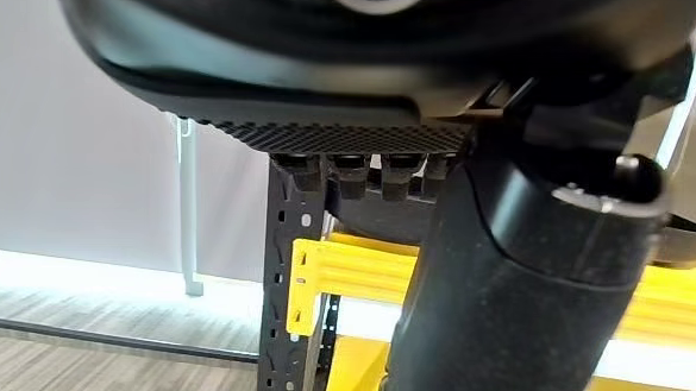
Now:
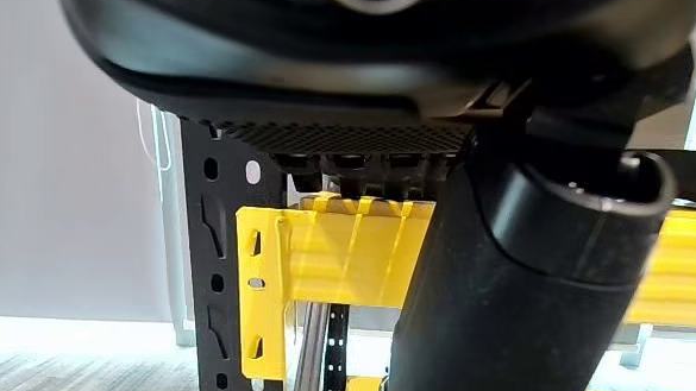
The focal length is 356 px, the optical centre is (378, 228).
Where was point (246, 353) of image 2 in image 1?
[290, 319]
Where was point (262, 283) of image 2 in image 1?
[303, 280]
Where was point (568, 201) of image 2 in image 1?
on the gripper
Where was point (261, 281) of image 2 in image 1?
[303, 279]
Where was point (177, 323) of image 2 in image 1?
[187, 275]
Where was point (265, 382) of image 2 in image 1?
[300, 336]
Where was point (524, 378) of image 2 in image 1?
on the gripper
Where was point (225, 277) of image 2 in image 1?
[281, 275]
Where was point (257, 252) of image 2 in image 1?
[303, 264]
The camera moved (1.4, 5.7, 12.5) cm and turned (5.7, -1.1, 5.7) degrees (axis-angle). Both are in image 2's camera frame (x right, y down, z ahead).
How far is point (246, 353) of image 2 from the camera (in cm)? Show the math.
Match in image 1: (290, 319)
Lens distortion: small
Without the rotation = (290, 319) rotated by (-5.7, 1.1, -5.7) degrees = (306, 366)
Disparity in x = 306 - 246 = 60 px
Pixels from centre = 306 - 378 = -72 px
Depth = (focal length × move right - pixels from centre × move ahead) / disparity = (356 × 1.4 - (-72) × 12.5) / 60 = (498.4 - (-900)) / 60 = 1398.4 / 60 = 23.3 cm
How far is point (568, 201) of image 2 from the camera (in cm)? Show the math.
Match in image 1: it moves with the camera, so can't triangulate
Estimated depth ≈ 5.4 cm
